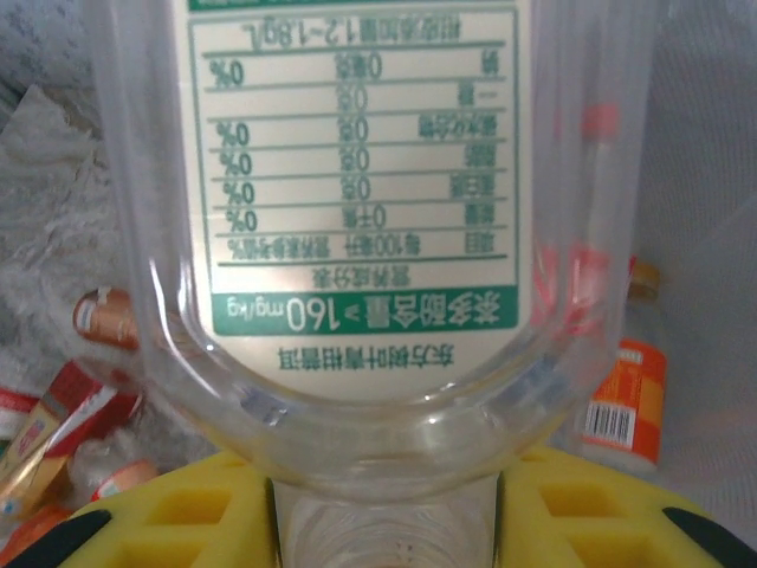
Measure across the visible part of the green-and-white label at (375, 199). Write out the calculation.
Actual span ≈ 4.3 cm
Edge pixels: (188, 199), (530, 199)
Apparent span = 530 - 188 = 342 px
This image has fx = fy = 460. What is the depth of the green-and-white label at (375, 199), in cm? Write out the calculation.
Depth = focal length * actual span / apparent span = 460 * 4.3 / 342 = 5.8 cm
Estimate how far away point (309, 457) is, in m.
0.064
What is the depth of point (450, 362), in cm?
6.1
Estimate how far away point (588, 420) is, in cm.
30.7
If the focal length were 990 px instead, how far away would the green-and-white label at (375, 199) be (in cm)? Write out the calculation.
Depth = focal length * actual span / apparent span = 990 * 4.3 / 342 = 12.4 cm
